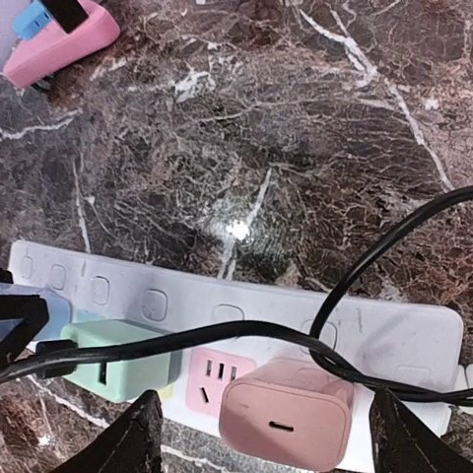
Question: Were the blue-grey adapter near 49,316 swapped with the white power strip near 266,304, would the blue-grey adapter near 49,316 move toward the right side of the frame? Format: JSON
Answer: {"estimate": "yes"}

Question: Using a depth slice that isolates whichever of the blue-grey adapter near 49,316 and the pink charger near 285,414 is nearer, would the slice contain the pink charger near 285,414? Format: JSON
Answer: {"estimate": "yes"}

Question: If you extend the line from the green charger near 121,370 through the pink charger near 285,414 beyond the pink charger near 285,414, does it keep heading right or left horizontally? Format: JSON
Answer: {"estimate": "right"}

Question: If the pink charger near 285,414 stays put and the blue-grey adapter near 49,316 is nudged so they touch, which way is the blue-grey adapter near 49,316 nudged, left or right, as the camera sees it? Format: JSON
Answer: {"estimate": "right"}

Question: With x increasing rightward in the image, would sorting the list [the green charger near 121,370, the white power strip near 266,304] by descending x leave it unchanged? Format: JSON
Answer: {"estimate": "no"}

